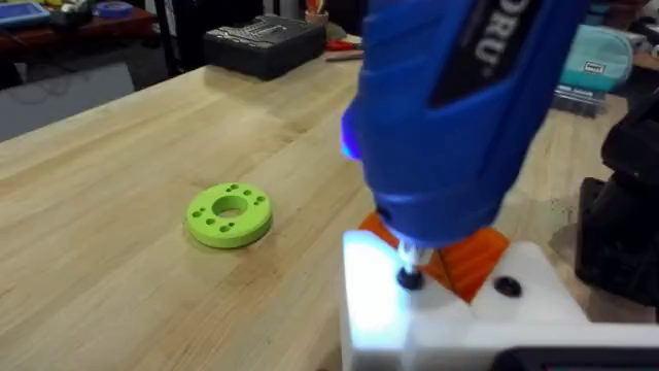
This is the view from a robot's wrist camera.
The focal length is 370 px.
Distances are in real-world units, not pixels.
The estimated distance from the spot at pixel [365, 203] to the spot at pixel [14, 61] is 134 centimeters.
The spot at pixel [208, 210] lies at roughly 40 centimeters from the camera.
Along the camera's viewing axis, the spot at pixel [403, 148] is 12 centimeters out.
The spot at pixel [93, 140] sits 53 centimeters from the camera.
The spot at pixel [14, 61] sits 119 centimeters from the camera.
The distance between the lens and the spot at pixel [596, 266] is 38 centimeters.
